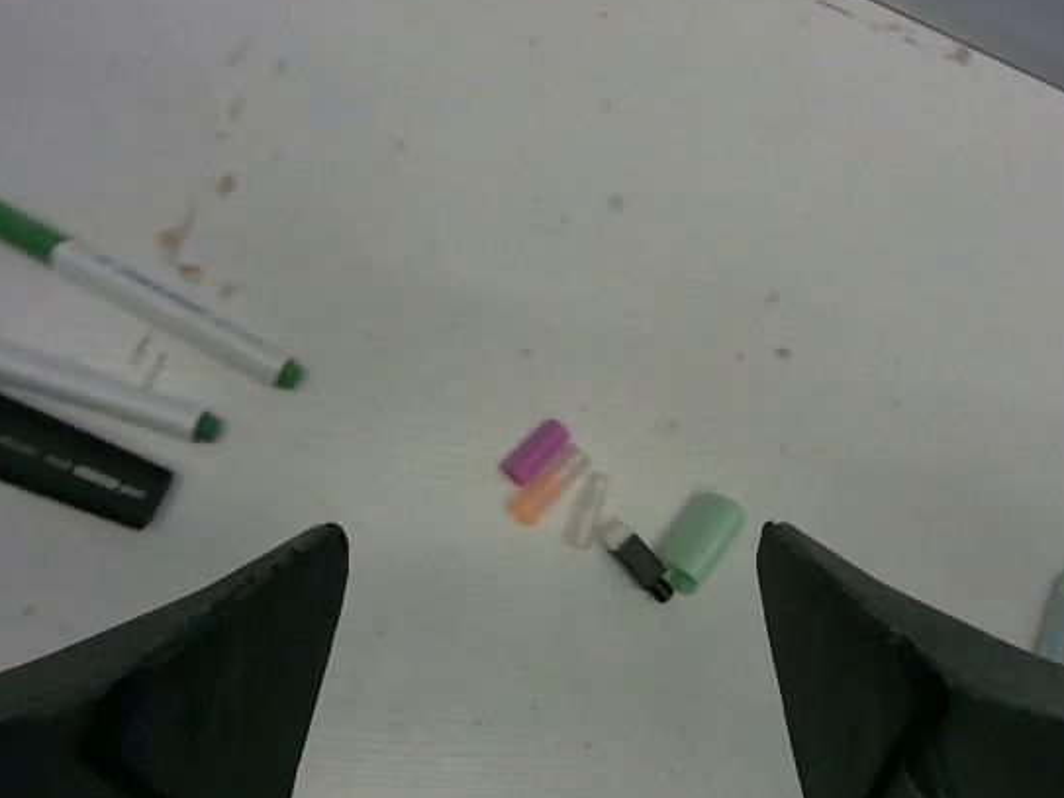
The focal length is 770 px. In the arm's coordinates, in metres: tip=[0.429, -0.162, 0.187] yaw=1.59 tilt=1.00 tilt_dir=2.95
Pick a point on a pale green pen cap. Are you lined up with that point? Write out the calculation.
Pale green pen cap: at (706, 524)
Spot straight below the gripper: (447, 526)
Error right in the image ≈ 0.111 m
Error up in the image ≈ 0.001 m
Image right, in the arm's axes = (cos(yaw), sin(yaw)) = (cos(1.59), sin(1.59)) = (-0.019, 1.000)
Image up, in the arm's axes = (-sin(yaw), cos(yaw)) = (-1.000, -0.019)
Move = error right · image right + error up · image up = 0.111 · (-0.019, 1.000) + 0.001 · (-1.000, -0.019) = (-0.003, 0.111) m
Target = tip + move = (0.429, -0.162) + (-0.003, 0.111) = (0.426, -0.051) m
Length of the move = √((-0.003)² + 0.111²) = 0.111 m
Lined up (within 0.02 m)? 0.111 ≥ 0.02, so no
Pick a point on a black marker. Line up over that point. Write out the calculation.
Black marker: at (18, 446)
Spot straight below the gripper: (447, 526)
Error right in the image ≈ -0.146 m
Error up in the image ≈ 0.028 m
Image right, in the arm's axes = (cos(yaw), sin(yaw)) = (cos(1.59), sin(1.59)) = (-0.019, 1.000)
Image up, in the arm's axes = (-sin(yaw), cos(yaw)) = (-1.000, -0.019)
Move = error right · image right + error up · image up = -0.146 · (-0.019, 1.000) + 0.028 · (-1.000, -0.019) = (-0.025, -0.147) m
Target = tip + move = (0.429, -0.162) + (-0.025, -0.147) = (0.404, -0.309) m
Length of the move = √((-0.025)² + (-0.147)²) = 0.149 m
Lined up to begin with (within 0.02 m)? 0.149 ≥ 0.02, so no
